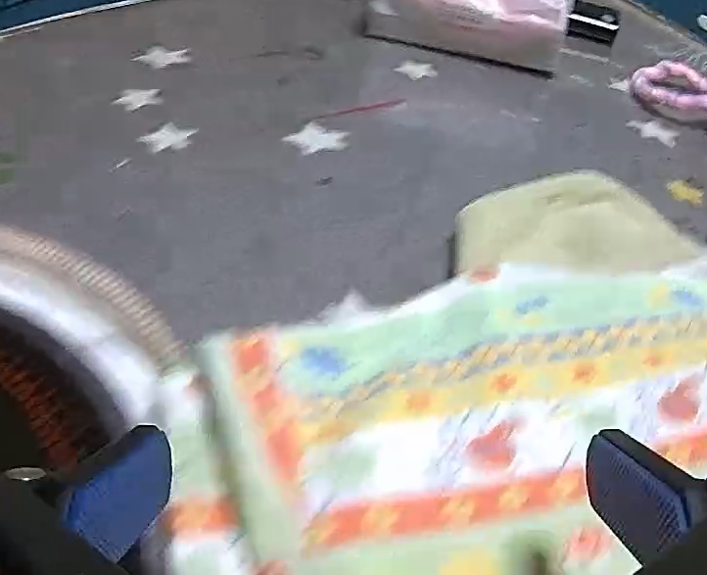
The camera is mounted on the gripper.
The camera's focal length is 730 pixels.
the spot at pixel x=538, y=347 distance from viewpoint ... 23 centimeters.
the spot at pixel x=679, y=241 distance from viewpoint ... 28 centimeters.
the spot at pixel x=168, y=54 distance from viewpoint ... 41 centimeters.
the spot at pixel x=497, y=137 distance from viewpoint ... 36 centimeters.
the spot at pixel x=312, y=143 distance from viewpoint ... 35 centimeters.
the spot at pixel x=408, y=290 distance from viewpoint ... 28 centimeters.
